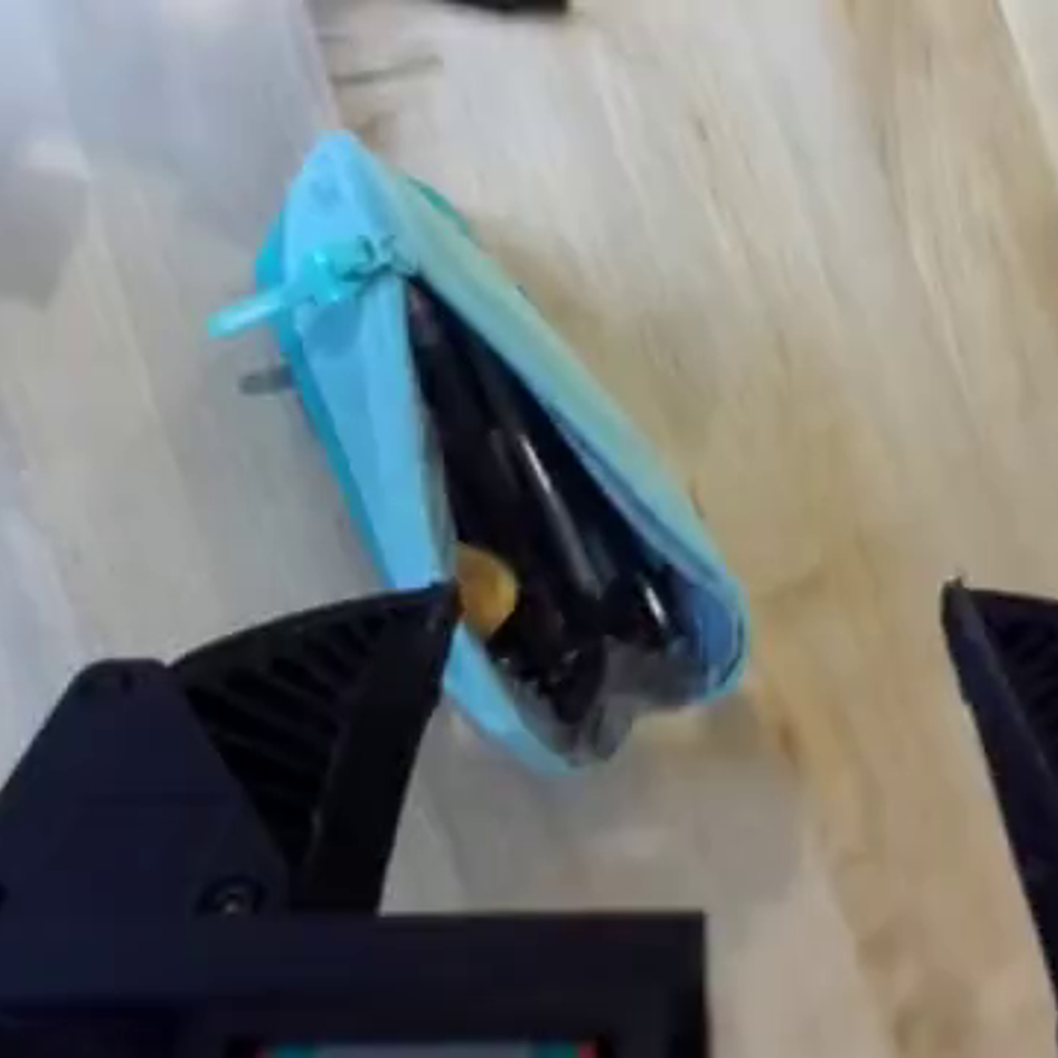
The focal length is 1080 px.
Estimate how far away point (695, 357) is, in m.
0.45
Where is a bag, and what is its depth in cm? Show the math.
Position in the image: (486, 451)
Edges: (297, 180), (643, 709)
Span in pixels = √((643 - 297)² + (709 - 180)²) = 632 px
Real span ≈ 21.9 cm
Distance = focal length × real span / span in pixels = 1080 × 21.9 / 632 = 37.4 cm
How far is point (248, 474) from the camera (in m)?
0.39
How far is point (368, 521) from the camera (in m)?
0.39
